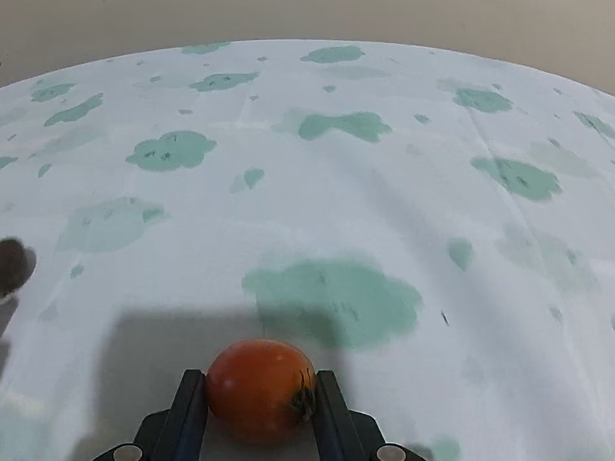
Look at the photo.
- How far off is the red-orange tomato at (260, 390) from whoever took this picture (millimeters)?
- Somewhere near 103 mm.
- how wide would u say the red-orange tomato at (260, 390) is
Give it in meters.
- Just about 0.031 m.
